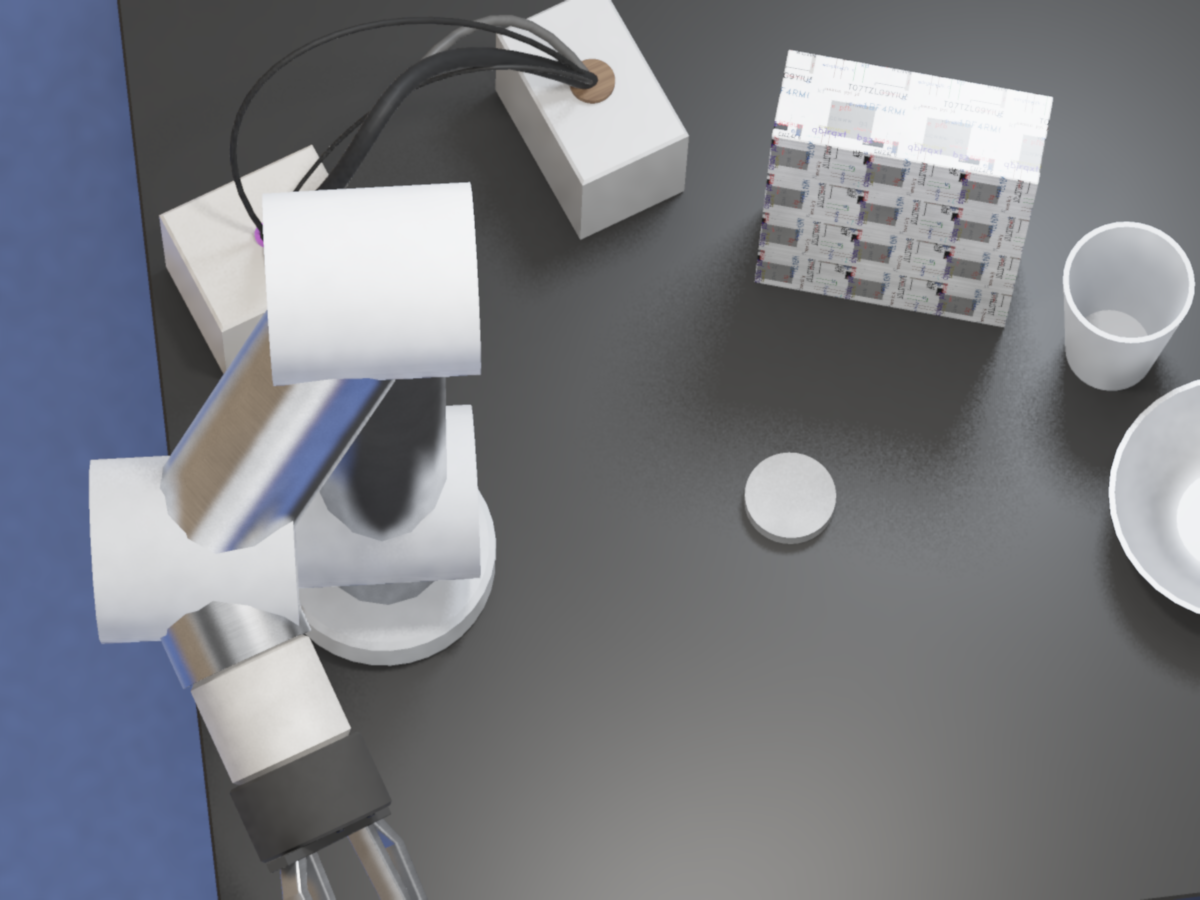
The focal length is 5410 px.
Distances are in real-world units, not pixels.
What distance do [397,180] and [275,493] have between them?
0.496m

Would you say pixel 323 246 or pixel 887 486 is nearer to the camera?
pixel 323 246

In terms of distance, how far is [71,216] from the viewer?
4.261m

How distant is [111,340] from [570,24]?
3.095ft

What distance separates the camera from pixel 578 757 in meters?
3.289

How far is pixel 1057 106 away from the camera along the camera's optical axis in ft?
11.332

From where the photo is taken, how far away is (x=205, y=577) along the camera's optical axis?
300.1cm

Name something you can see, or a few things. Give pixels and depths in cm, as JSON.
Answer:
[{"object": "cap", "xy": [790, 498], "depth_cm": 334.1}, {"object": "cup", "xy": [1123, 302], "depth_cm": 338.8}]

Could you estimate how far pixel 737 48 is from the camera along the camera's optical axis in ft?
11.366

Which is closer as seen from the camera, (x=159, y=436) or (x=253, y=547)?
(x=253, y=547)

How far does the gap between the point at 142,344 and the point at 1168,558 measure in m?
1.145

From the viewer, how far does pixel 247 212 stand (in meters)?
3.283

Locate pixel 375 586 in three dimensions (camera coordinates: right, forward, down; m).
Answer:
(-0.135, 3.257, 0.082)

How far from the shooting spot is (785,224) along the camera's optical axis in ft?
10.873

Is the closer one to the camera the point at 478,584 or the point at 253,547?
the point at 253,547

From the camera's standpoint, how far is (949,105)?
3.209 m

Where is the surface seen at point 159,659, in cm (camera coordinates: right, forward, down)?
(-33.6, 412.9, 16.0)

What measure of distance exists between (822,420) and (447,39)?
336mm
